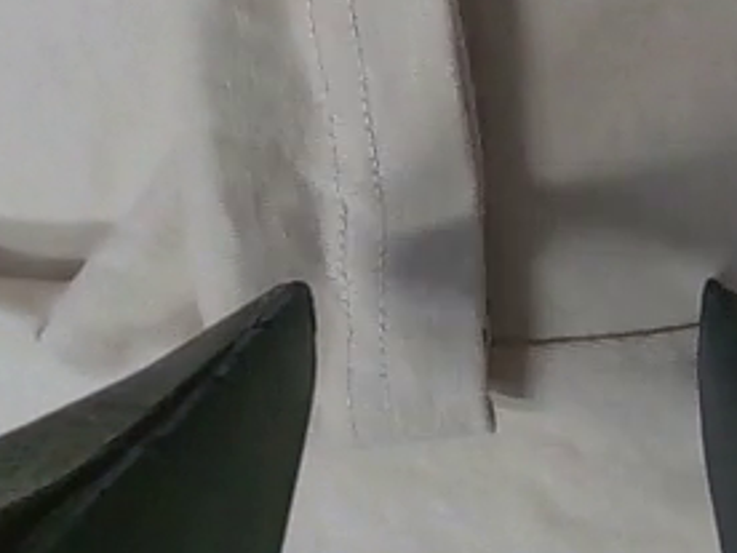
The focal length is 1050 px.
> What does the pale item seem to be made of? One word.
Fabric
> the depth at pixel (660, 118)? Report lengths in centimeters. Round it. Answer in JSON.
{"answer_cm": 14}
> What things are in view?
Pale cloth with a stitched strip and two dark gripper fingers are in view.
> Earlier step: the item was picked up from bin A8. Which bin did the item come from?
Bin A8
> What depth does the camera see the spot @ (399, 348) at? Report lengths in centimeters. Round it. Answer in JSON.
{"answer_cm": 18}
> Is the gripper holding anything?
Nothing held between its fingers
